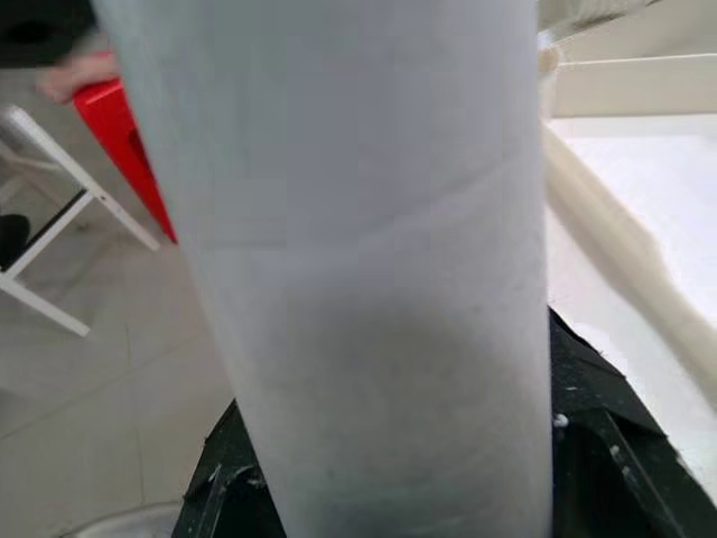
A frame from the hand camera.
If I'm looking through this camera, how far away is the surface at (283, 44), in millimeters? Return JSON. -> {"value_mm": 52}
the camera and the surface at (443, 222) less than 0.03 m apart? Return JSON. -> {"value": false}
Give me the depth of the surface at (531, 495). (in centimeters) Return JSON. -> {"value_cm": 6.0}
